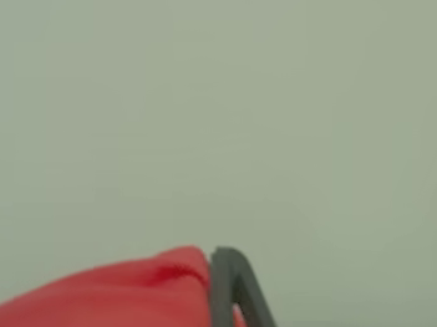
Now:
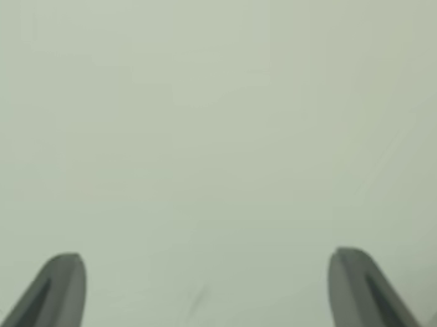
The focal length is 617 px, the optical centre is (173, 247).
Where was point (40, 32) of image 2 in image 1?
out of view
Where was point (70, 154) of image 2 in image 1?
out of view
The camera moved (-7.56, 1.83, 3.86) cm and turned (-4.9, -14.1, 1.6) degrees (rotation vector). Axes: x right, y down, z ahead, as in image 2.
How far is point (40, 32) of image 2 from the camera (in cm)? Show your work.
In image 1: out of view, so can't triangulate
Depth by eye ≈ 55.6 cm
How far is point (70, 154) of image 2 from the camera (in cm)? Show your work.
In image 1: out of view, so can't triangulate
Depth by eye ≈ 61.4 cm
